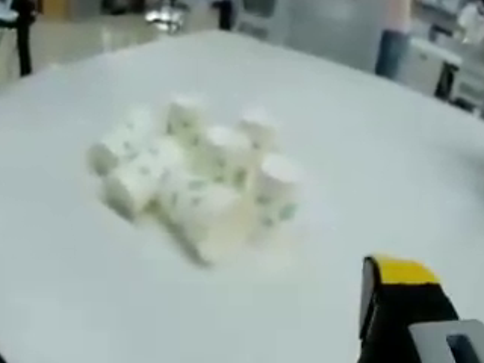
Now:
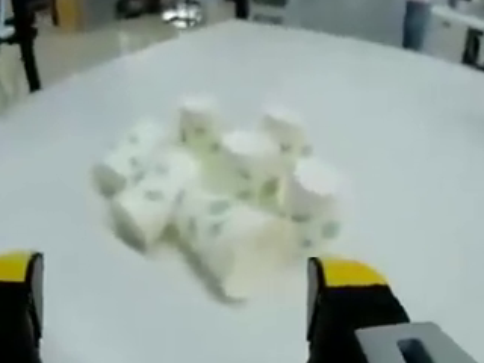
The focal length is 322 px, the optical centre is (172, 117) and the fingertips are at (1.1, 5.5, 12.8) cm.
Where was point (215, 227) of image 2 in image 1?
[194, 201]
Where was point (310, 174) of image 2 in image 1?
[276, 166]
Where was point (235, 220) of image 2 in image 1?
[210, 197]
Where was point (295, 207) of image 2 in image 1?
[260, 191]
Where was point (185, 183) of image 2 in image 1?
[170, 165]
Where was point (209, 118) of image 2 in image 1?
[195, 114]
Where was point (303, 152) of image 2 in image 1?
[272, 149]
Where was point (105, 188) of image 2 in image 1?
[99, 165]
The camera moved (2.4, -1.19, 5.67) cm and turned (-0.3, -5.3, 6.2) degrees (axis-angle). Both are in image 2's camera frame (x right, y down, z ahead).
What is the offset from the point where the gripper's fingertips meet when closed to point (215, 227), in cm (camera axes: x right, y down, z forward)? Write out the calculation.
Same point in image 1: (194, 201)
Lens distortion: too large to triangulate
Depth ≈ 22.8 cm
Right of the camera ≈ 3.2 cm
Down from the camera ≈ 8.1 cm
Offset = (right, down, depth) - fingertips = (3.2, 8.1, 22.8) - (1.1, 5.5, 12.8) = (2.1, 2.6, 10.0) cm
Would the fingertips close on that exact spot? no
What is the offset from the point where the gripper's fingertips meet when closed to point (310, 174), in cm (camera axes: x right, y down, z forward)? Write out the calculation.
Same point in image 1: (276, 166)
Lens distortion: too large to triangulate
Depth ≈ 23.1 cm
Right of the camera ≈ 10.7 cm
Down from the camera ≈ 4.4 cm
Offset = (right, down, depth) - fingertips = (10.7, 4.4, 23.1) - (1.1, 5.5, 12.8) = (9.6, -1.1, 10.3) cm
Would the fingertips close on that exact spot? no
